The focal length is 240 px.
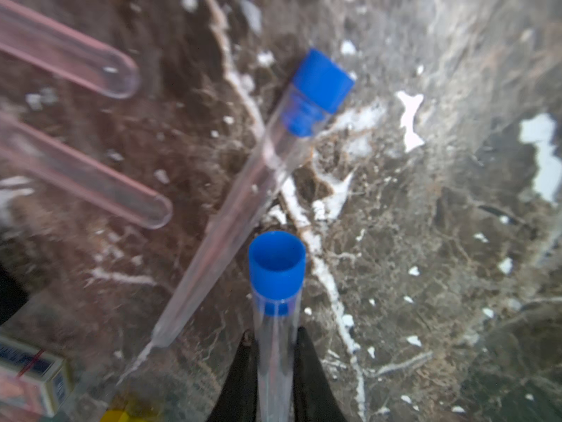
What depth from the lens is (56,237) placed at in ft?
0.395

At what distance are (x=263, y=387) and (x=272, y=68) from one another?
96 millimetres

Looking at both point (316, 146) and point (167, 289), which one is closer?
point (316, 146)

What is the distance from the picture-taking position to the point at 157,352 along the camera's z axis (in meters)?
0.162

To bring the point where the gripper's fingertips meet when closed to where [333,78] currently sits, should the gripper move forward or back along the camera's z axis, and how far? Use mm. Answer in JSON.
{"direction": "back", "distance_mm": 26}

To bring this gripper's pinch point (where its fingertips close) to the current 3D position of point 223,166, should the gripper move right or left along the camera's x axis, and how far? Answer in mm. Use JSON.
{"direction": "left", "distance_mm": 19}

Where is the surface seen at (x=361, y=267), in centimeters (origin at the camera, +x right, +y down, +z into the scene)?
(3.6, 2.3, 10.8)

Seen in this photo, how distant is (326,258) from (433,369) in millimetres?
94

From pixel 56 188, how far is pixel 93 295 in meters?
0.068

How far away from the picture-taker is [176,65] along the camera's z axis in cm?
7.6

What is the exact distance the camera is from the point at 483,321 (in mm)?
116

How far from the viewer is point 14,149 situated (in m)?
0.097

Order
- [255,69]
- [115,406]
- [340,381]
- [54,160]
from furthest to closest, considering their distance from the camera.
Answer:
1. [115,406]
2. [340,381]
3. [54,160]
4. [255,69]

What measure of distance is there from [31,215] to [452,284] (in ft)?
0.671

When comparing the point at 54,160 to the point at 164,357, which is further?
the point at 164,357

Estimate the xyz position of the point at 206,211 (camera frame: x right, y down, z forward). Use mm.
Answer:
(-33, 0, 103)

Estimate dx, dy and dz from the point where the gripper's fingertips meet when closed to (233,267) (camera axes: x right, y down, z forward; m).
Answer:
(-0.020, -0.022, 0.020)

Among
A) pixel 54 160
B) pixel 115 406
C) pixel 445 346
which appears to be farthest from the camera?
pixel 115 406

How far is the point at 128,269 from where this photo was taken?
126 mm

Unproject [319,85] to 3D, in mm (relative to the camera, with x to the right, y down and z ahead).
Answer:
(12, -36, 72)

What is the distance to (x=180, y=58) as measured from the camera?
0.246 ft

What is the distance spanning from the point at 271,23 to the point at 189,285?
11.6 centimetres

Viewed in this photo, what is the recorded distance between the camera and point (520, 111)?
74mm

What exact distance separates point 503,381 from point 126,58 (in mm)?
226

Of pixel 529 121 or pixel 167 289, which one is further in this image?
pixel 167 289

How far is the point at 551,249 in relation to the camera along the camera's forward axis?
95 millimetres

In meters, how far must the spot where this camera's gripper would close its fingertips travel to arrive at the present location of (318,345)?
0.055
